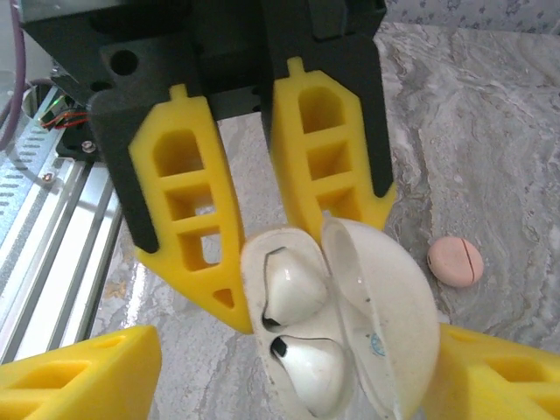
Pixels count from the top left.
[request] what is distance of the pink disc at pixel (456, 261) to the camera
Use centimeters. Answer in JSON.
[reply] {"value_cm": 31.0}
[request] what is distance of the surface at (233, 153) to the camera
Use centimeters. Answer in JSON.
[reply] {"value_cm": 39.0}
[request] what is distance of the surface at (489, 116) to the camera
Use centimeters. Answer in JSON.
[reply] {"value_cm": 47.0}
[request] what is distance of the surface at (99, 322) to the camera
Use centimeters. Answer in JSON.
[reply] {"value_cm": 27.3}
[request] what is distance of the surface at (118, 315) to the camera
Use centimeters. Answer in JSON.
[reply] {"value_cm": 27.8}
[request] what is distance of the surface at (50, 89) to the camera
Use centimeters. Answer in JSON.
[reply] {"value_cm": 43.0}
